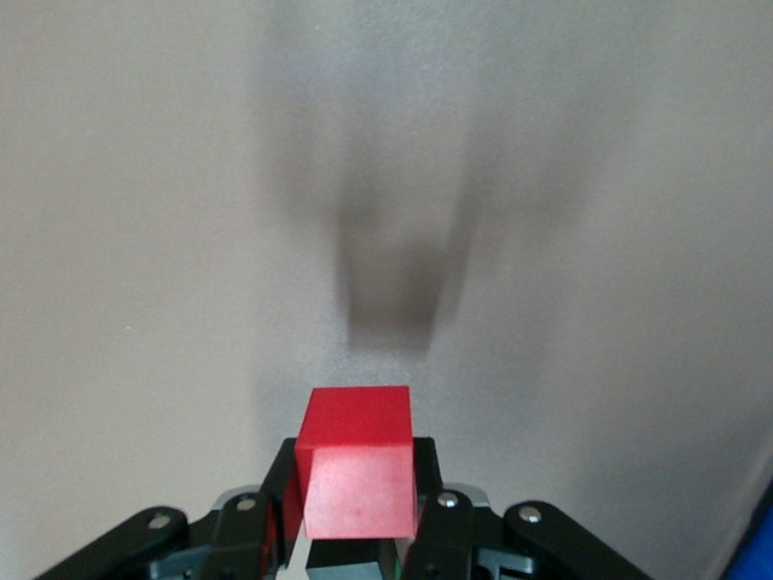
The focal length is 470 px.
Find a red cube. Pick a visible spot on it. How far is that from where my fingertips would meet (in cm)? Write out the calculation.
Where the fingertips would meet: pixel (358, 462), depth: about 16.4 cm
Red cube: pixel (355, 440), depth: about 14.1 cm
Ahead = object depth - fingertip depth = 14.1 - 16.4 = -2.3 cm
Right of the fingertips: about 0.1 cm
Down from the fingertips: about -1.5 cm
Total distance = sqrt(ahead^2 + right^2 + down^2) = sqrt((-2.3)^2 + 0.1^2 + (-1.5)^2) = 2.7 cm
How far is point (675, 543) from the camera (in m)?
0.24
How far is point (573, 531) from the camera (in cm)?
10.2
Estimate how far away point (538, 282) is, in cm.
19.5
